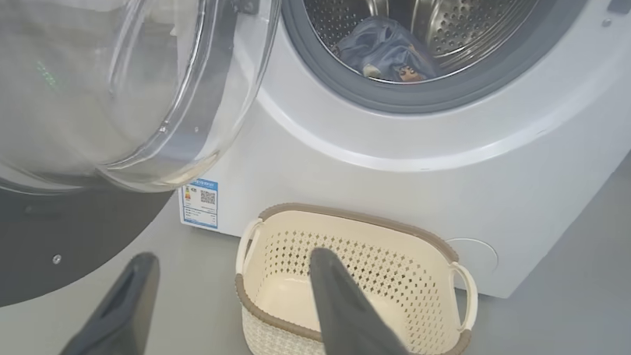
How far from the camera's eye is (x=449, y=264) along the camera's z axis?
540 mm

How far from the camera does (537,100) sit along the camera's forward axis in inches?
18.94

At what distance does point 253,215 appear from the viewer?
2.015 ft

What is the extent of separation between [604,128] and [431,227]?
0.734 ft

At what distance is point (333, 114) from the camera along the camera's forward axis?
516mm

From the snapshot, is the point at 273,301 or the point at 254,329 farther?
the point at 273,301

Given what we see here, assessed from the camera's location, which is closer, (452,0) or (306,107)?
(306,107)

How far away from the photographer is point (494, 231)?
0.571m

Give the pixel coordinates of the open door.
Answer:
[19, 62]

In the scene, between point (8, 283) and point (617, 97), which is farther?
point (617, 97)

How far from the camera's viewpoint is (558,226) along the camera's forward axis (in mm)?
553

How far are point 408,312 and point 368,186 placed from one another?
205 mm

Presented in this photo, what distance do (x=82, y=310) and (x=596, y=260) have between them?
2.976ft

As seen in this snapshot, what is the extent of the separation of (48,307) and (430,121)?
58.8 cm

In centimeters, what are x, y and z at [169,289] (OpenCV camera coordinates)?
(-22.5, 17.5, 55.5)

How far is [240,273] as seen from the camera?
0.439 m

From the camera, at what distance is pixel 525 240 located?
0.573 metres

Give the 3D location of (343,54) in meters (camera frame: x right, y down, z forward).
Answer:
(0.039, -0.179, 0.578)
